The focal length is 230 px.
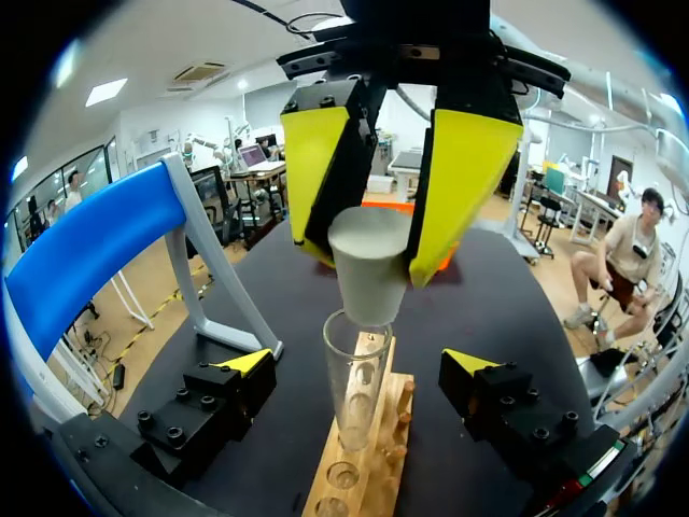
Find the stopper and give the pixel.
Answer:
[368,270]

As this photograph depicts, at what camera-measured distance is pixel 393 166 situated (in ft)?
5.199

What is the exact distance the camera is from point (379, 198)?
325.4cm

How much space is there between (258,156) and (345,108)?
7.739 ft

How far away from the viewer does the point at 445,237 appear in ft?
0.219

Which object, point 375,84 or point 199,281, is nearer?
point 375,84

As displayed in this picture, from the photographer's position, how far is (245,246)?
2151 millimetres

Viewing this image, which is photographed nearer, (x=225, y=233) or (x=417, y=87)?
(x=225, y=233)

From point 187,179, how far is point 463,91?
231 mm

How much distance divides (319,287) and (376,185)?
334.4 cm

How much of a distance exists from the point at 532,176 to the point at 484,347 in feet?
12.500

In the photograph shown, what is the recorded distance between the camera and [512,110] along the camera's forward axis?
62mm

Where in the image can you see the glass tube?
(357, 394)

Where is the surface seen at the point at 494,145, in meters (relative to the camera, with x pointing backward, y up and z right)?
(-0.063, 0.045, 0.051)

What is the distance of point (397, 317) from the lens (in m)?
0.346

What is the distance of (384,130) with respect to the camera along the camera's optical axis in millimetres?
4316

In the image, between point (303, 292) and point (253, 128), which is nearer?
point (303, 292)

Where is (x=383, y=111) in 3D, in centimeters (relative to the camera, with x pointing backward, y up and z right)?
(-406.3, 340.7, 61.2)

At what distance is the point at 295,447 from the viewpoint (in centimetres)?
18.4
